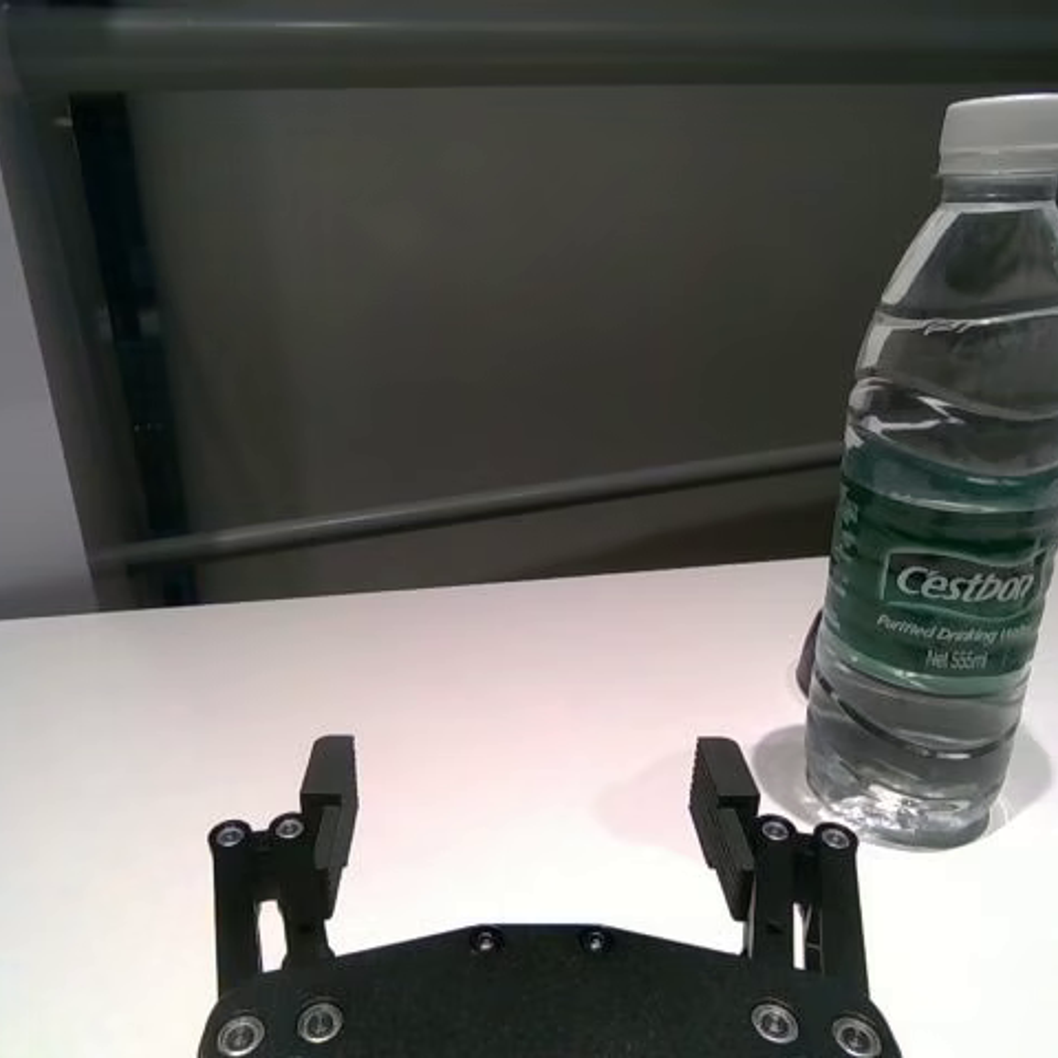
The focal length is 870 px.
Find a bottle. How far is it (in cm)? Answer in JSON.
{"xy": [951, 505], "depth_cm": 23.8}
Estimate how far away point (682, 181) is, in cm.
89.2
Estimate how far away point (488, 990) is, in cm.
9.9
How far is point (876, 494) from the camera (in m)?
0.251
